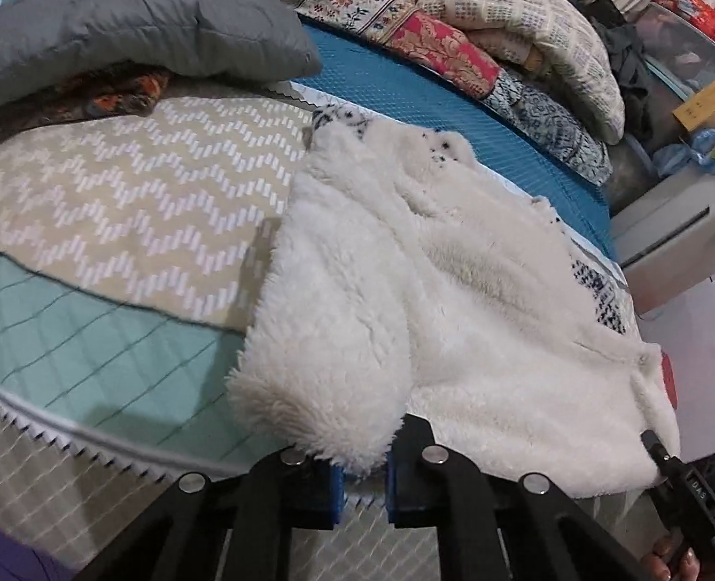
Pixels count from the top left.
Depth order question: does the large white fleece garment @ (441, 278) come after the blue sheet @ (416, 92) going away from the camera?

no

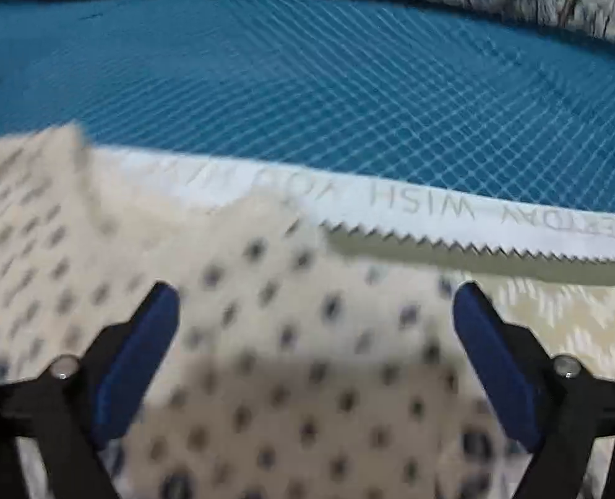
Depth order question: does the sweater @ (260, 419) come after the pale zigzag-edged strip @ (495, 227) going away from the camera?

no

